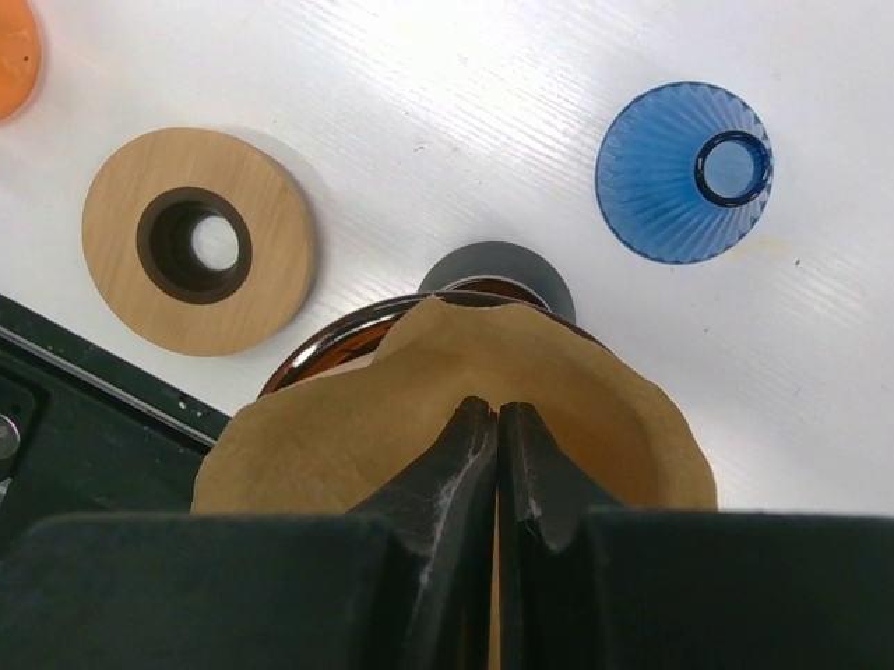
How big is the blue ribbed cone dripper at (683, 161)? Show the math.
True size ≈ 9.3 cm
Edges: (683, 83), (683, 263)
Size in the image = 263 − 83 = 180 px
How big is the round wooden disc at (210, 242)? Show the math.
True size ≈ 12.3 cm
Edges: (83, 242), (313, 242)
Size in the image = 313 − 83 = 230 px
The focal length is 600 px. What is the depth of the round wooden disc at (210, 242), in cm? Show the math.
Distance = focal length × true size / size in the image = 600 × 12.3 / 230 = 32.1 cm
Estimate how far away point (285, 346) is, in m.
0.353
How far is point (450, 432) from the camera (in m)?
0.114
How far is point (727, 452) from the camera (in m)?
0.360
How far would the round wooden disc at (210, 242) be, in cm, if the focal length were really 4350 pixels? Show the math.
Distance = focal length × true size / size in the image = 4350 × 12.3 / 230 = 232.6 cm
